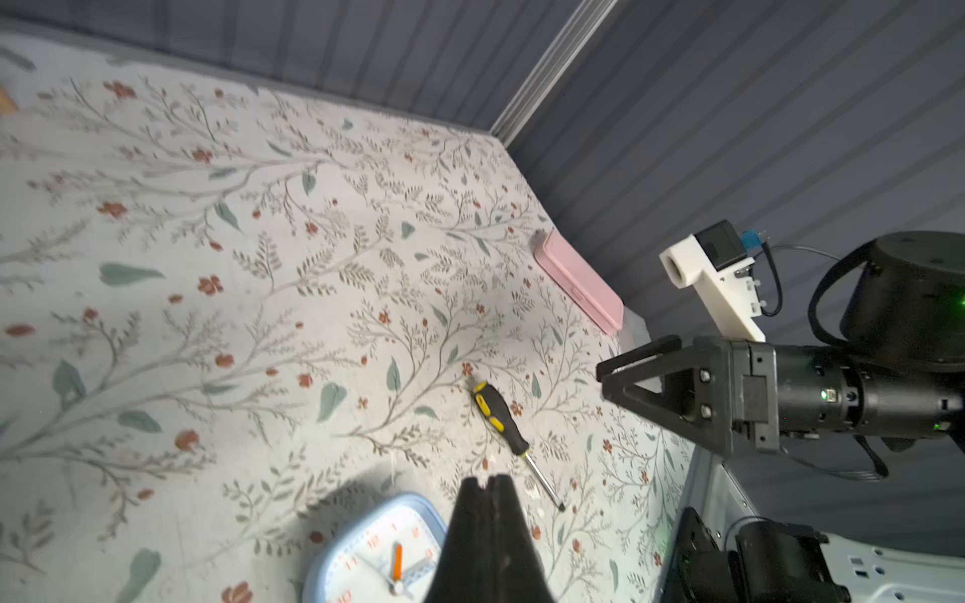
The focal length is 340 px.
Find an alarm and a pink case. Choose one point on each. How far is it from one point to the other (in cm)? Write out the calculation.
Alarm: at (365, 554), depth ~ 21.6 cm
Pink case: at (576, 282), depth ~ 57.3 cm
Offset across the image ~ 29.7 cm
Depth offset = 57.3 - 21.6 = 35.7 cm
Total distance = sqrt(offset across the image**2 + depth offset**2) = sqrt(29.7**2 + 35.7**2) = 46.4 cm
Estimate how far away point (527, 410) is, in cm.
39.9
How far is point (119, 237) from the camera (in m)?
0.241
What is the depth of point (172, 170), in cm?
28.6
